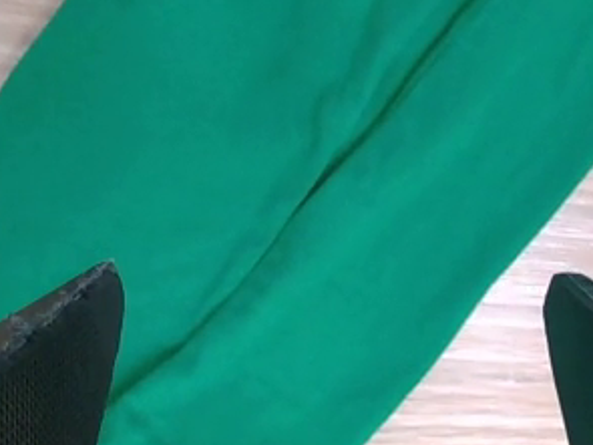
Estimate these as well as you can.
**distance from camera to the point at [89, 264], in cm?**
The depth is 32.7 centimetres.

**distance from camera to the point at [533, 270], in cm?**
The depth is 36.0 centimetres.

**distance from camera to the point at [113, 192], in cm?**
The depth is 32.2 centimetres.

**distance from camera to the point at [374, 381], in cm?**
The depth is 36.0 centimetres.

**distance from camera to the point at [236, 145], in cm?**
The depth is 32.4 centimetres.

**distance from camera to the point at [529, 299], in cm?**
The depth is 36.3 centimetres.

